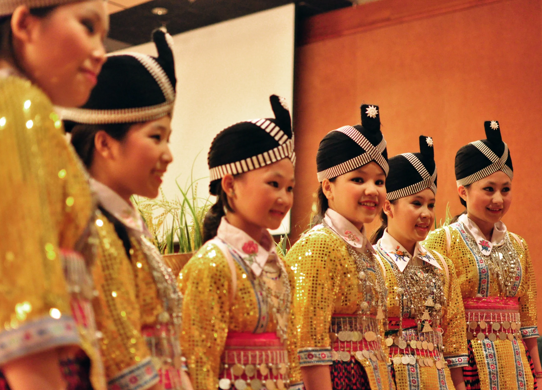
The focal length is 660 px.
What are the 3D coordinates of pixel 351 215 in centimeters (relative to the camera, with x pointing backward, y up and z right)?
(-251, -8, 31)

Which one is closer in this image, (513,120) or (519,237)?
(519,237)

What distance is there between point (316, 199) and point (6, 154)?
1944mm

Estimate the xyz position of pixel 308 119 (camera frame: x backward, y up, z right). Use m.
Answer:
(-7.23, 0.83, 0.42)

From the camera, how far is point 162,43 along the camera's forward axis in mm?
1661

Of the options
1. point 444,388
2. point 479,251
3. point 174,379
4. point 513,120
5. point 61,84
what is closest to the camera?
point 61,84

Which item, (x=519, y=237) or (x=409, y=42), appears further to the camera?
(x=409, y=42)

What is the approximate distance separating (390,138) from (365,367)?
4.53m

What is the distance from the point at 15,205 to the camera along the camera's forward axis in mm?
863

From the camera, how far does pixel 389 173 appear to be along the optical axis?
3.09 m

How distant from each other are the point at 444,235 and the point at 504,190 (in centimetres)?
44

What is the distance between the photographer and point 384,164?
8.59 ft

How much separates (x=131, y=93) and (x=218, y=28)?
6.34 meters

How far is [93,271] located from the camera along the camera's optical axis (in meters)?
1.25

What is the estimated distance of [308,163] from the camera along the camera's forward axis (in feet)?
23.4

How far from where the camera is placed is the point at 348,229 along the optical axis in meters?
2.50

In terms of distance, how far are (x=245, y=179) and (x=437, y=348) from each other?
1.35 metres

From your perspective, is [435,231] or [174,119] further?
[174,119]

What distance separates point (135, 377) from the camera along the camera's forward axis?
1235 mm

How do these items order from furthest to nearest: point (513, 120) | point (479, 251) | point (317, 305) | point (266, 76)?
point (266, 76) → point (513, 120) → point (479, 251) → point (317, 305)

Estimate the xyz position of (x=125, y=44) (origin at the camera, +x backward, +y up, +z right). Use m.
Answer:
(-8.57, 1.97, -1.91)

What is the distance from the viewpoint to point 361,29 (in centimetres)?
685

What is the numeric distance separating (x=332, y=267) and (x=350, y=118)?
4.73m
